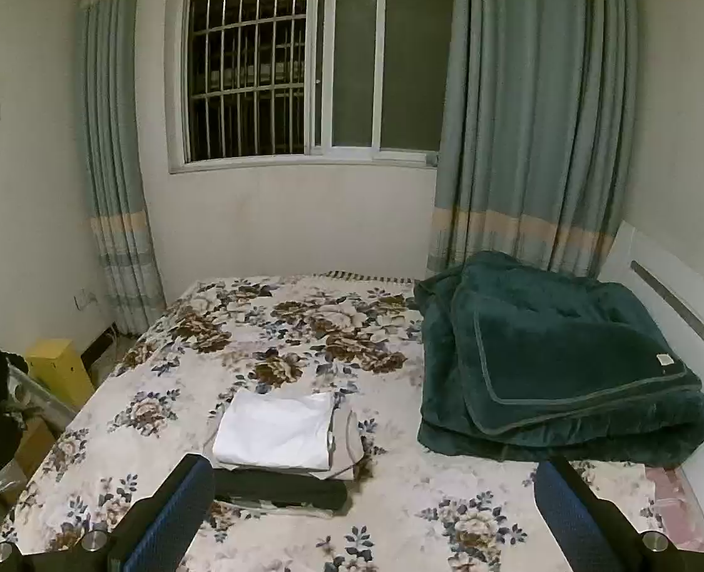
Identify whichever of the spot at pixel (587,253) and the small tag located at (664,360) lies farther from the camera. In this photo, of the spot at pixel (587,253) and the small tag located at (664,360), the more distant one is the spot at pixel (587,253).
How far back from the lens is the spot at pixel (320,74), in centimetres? From the lens, the spot at pixel (320,74) is about 175.8 centimetres away.
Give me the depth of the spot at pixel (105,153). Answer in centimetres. The spot at pixel (105,153) appears at a camera distance of 170.8 centimetres.
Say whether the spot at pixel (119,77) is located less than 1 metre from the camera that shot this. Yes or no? no
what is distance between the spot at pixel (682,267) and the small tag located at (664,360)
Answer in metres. distance from the spot at pixel (682,267) to the small tag located at (664,360) is roughly 0.433 metres
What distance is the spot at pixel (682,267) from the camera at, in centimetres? From where the picture was taken, the spot at pixel (682,267) is about 98.8 centimetres away.
